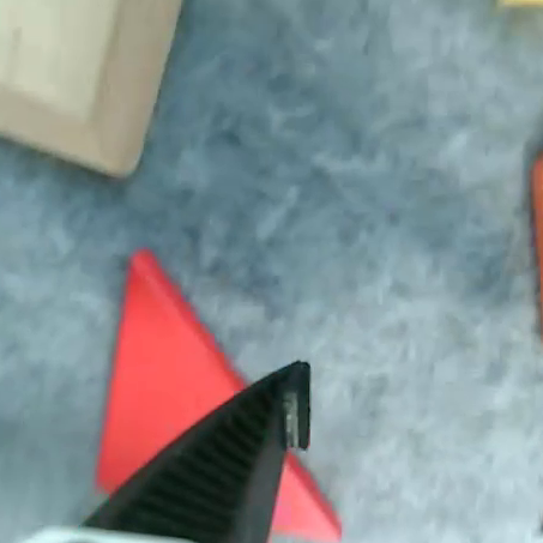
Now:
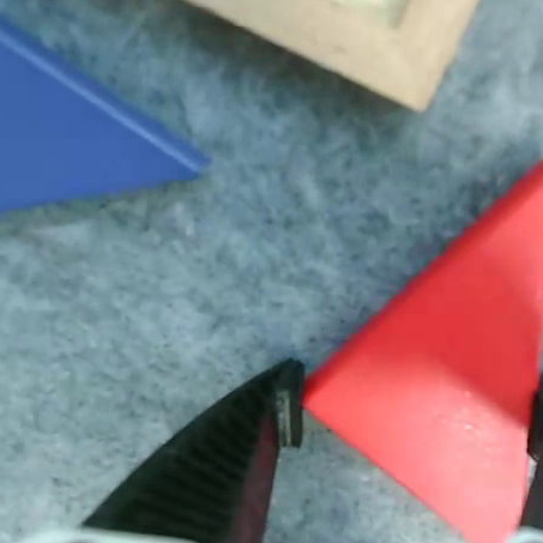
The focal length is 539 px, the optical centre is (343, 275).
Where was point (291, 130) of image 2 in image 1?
[43, 191]
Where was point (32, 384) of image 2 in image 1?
out of view
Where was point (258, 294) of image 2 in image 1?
[34, 322]
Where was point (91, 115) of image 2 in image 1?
out of view
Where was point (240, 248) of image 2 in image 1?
[14, 286]
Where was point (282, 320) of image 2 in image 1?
[58, 342]
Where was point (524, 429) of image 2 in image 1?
hidden
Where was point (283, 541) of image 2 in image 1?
hidden
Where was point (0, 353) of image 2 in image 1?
out of view
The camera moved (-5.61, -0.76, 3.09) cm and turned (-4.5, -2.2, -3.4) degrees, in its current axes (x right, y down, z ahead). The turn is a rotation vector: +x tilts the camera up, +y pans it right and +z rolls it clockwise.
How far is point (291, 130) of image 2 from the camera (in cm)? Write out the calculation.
Match in image 1: (43, 191)
Lens distortion: small
With the camera's turn undone = (43, 191) rotated by (4.5, 2.2, 3.4) degrees = (72, 132)
Parallax in x = 72 − 291 = -219 px
Pixels from centre = 72 − 343 = -271 px
Depth = (focal length × move right − pixels from centre × move ahead) ÷ parallax = (539 × (-5.61) − (-271) × 3.09) ÷ (-219) = (-3023.79 − (-837.39)) ÷ (-219) = -2186.4 ÷ (-219) = 10.0 cm
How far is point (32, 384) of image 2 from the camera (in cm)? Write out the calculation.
Match in image 1: out of view, so can't triangulate
Depth by eye ≈ 12.0 cm
